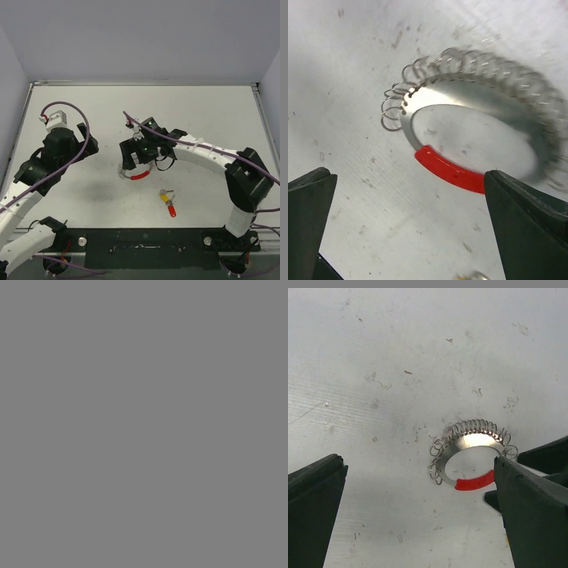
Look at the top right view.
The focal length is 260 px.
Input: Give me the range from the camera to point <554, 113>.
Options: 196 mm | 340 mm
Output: 196 mm
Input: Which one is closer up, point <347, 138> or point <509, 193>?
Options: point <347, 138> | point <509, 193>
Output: point <509, 193>
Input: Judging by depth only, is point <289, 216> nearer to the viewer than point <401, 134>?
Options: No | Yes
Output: Yes
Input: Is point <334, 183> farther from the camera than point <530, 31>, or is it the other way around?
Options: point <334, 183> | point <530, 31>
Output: point <530, 31>
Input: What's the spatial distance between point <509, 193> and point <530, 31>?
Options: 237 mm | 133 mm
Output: 133 mm
